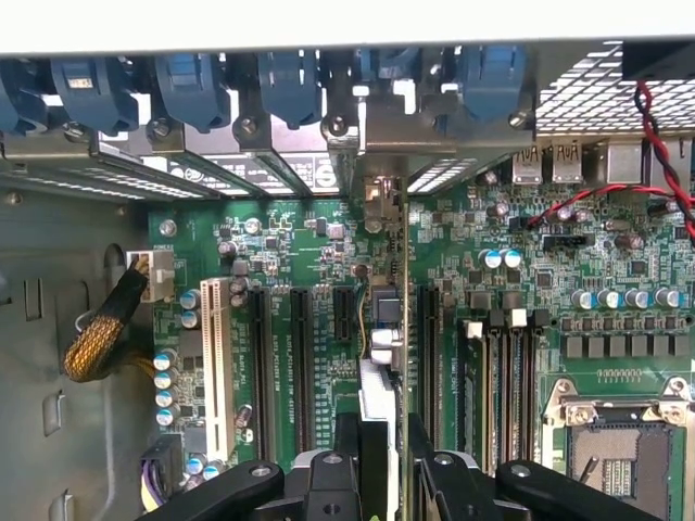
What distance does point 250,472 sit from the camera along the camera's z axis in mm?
94

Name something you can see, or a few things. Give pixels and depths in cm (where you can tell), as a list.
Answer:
- braided yellow cable [102,337]
- gpu [381,325]: 16.3 cm

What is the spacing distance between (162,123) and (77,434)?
0.136 meters

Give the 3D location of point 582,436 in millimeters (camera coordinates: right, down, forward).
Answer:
(117, 85, 209)

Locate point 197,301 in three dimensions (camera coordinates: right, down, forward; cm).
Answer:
(-7.1, 1.7, 20.4)

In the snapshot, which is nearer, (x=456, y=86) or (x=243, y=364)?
(x=456, y=86)

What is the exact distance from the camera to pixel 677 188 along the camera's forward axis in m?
0.096

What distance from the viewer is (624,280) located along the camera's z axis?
0.206m

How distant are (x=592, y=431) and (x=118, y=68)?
0.792 ft

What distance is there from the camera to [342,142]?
9.7 cm

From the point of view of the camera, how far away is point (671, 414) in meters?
0.207

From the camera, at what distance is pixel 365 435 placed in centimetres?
11.8

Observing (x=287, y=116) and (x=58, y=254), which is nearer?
(x=287, y=116)

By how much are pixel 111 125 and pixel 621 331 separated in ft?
0.747

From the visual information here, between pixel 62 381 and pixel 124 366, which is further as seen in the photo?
pixel 124 366

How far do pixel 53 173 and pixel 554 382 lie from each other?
0.727 ft

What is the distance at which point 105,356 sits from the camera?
147 mm

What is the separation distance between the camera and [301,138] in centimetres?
10.1
